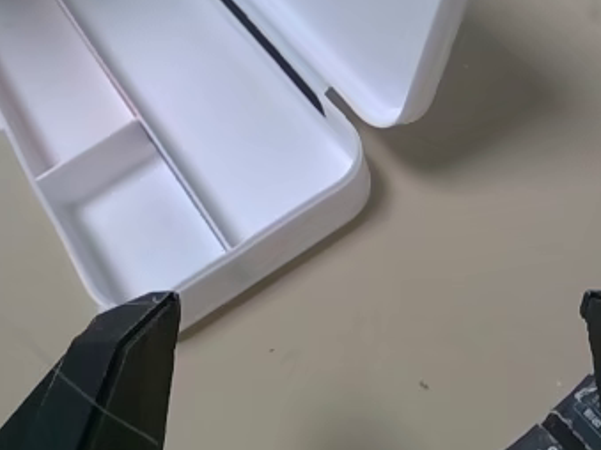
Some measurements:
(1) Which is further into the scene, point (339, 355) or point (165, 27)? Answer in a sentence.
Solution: My answer is point (165, 27).
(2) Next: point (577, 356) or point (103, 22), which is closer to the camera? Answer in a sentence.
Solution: Point (577, 356) is nearer.
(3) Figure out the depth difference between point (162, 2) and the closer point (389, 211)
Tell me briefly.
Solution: Looks like 6.0 centimetres.
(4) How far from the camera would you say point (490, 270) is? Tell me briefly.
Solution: Around 18.1 centimetres.
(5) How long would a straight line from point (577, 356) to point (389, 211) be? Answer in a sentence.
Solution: It's about 6.4 centimetres.
